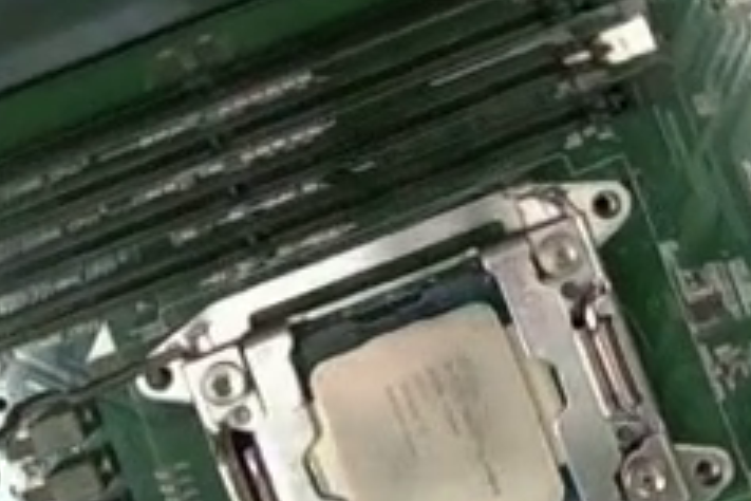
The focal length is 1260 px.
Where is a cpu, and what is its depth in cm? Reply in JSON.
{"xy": [429, 413], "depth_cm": 23.9}
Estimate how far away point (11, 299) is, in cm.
24.7
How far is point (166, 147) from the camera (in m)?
0.247
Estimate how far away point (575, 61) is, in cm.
24.3
